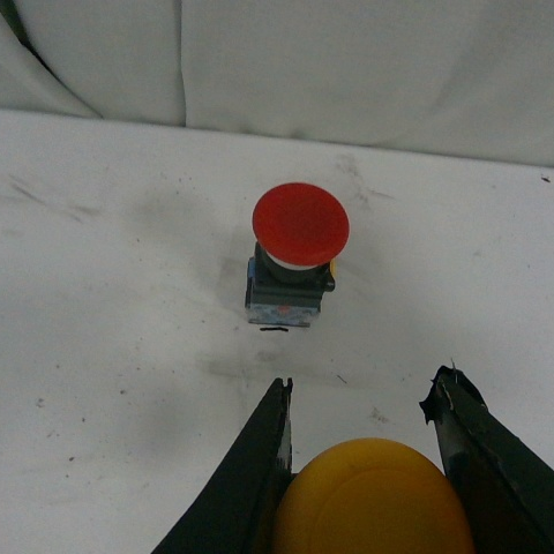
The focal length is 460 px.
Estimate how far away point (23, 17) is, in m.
0.205
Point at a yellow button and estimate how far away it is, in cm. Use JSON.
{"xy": [368, 496], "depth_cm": 7.4}
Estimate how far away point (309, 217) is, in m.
0.182
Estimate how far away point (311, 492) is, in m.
0.076
